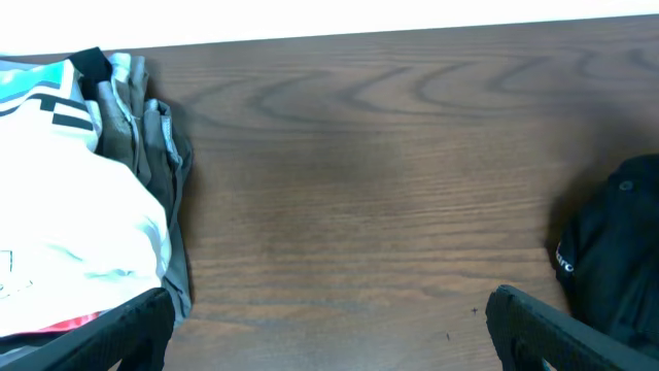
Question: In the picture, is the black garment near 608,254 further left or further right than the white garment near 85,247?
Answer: right

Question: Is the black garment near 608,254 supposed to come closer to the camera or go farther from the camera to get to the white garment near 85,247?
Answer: closer

